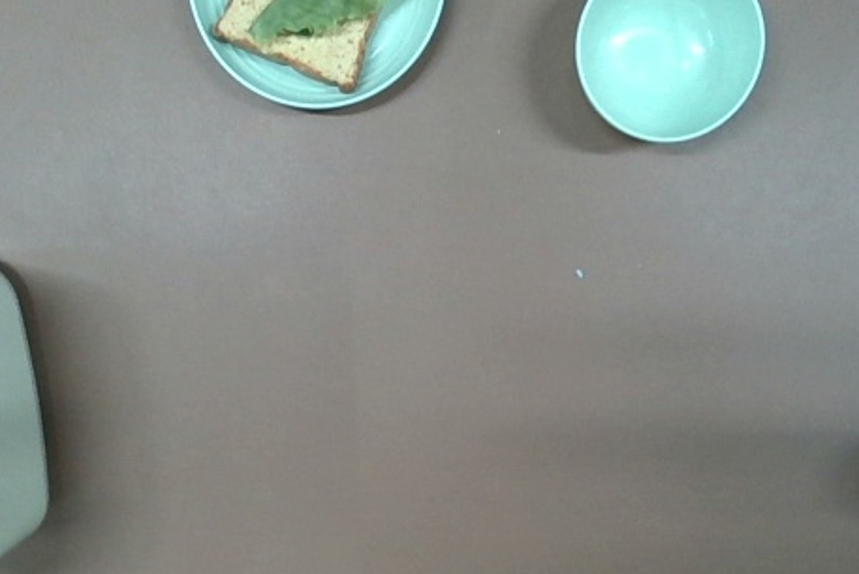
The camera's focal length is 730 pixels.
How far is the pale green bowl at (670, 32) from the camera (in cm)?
51.5
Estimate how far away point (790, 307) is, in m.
0.600
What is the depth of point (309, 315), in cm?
61.5
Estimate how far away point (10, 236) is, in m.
0.613
